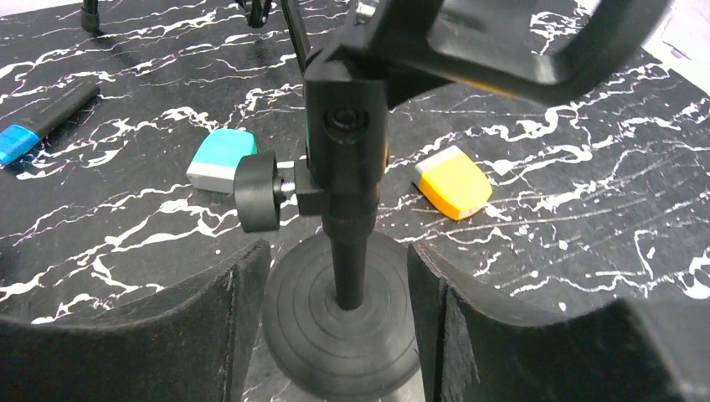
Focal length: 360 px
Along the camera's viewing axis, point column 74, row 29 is 41.1 cm out.
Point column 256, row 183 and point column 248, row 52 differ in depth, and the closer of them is point column 256, row 183.
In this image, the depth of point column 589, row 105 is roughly 35.4 cm.
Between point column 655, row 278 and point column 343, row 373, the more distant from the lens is point column 655, row 278.
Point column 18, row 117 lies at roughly 33.4 cm from the camera.
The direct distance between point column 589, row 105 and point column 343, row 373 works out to 33.8 cm.
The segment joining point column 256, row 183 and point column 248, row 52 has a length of 32.9 cm.
